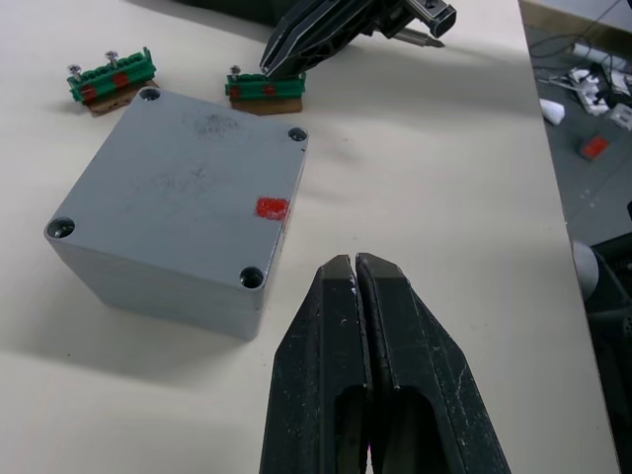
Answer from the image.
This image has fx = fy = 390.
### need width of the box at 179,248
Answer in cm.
I'd estimate 7.1 centimeters.

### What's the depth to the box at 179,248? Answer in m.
The camera is 0.124 meters from the box at 179,248.

